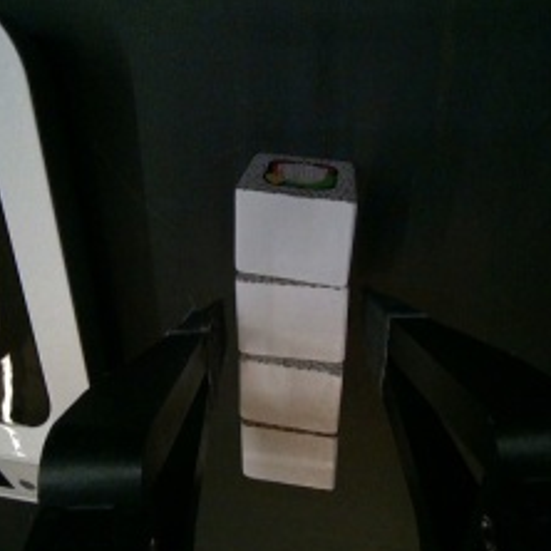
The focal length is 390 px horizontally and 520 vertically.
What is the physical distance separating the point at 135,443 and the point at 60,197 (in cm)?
10.7

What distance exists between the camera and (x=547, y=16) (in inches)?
4.74

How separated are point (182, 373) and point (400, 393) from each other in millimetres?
67

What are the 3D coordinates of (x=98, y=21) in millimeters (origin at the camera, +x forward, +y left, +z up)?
(143, 66, 71)

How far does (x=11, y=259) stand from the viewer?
16.6 cm

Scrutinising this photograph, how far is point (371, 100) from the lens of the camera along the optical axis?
137 millimetres

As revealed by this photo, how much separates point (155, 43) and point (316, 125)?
0.06 meters

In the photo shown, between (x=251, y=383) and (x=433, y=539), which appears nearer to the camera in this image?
(x=433, y=539)

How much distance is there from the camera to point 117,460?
0.232 ft

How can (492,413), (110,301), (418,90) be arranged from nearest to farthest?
(492,413) < (418,90) < (110,301)

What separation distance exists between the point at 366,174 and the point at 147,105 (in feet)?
0.28

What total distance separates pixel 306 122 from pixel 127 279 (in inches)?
3.82

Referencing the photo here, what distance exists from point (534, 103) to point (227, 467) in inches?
7.12

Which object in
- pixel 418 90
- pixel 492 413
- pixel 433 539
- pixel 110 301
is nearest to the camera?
pixel 492 413

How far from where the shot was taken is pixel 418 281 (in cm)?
15.6

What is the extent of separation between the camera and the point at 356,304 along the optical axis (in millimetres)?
164

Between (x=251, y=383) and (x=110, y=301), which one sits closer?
(x=251, y=383)

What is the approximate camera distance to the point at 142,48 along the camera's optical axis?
5.65 inches

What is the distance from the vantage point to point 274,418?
13.7cm

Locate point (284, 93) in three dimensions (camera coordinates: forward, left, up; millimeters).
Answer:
(140, -3, 50)

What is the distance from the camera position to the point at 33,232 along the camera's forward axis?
0.498 feet

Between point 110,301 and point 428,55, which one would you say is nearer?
point 428,55

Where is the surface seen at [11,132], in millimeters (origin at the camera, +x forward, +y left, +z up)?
(139, 96, 39)
